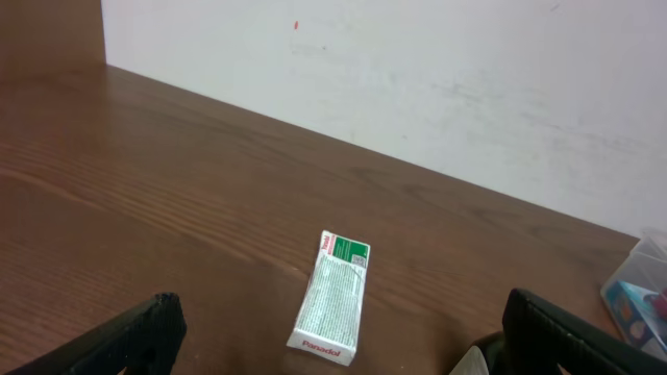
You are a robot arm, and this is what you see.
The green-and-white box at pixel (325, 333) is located 17.3 cm from the end effector's fingertips.
